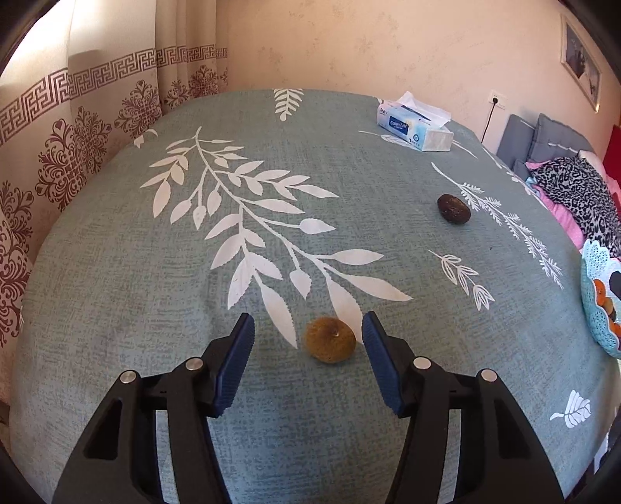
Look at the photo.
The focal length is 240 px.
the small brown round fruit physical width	2.8 centimetres
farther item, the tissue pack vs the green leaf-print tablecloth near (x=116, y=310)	The tissue pack
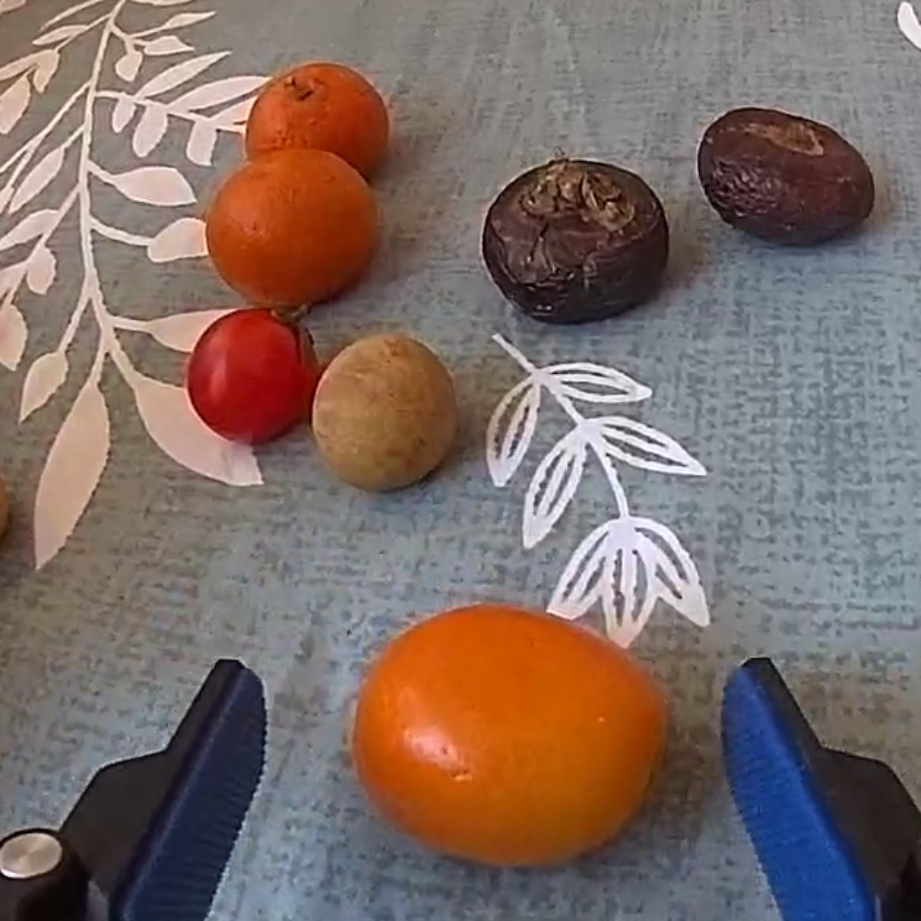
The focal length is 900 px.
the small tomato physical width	2.7 centimetres
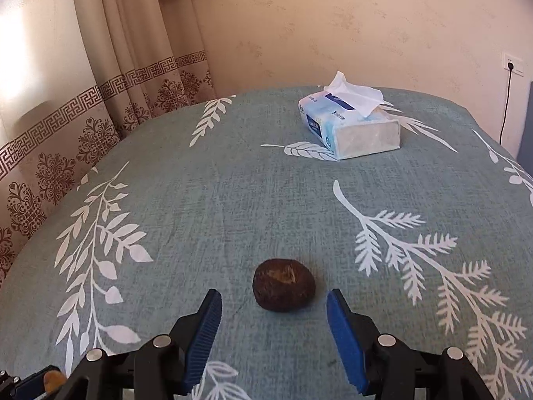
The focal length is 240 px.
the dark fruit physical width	4.1 centimetres
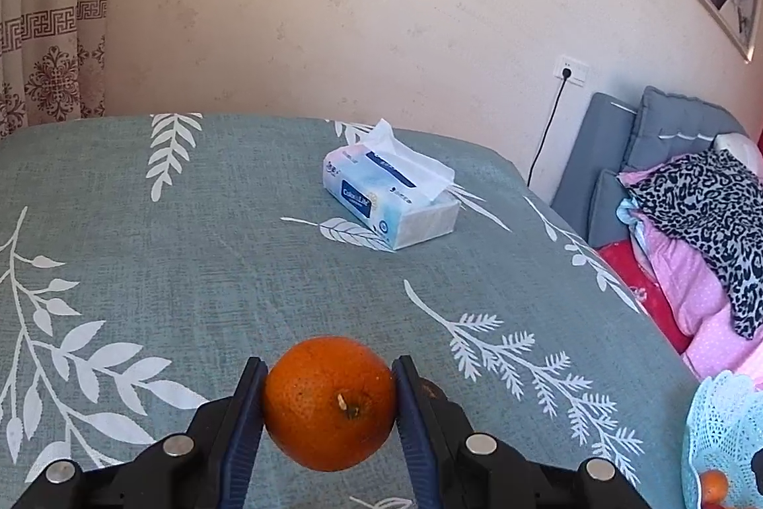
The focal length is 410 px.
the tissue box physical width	9.4 centimetres
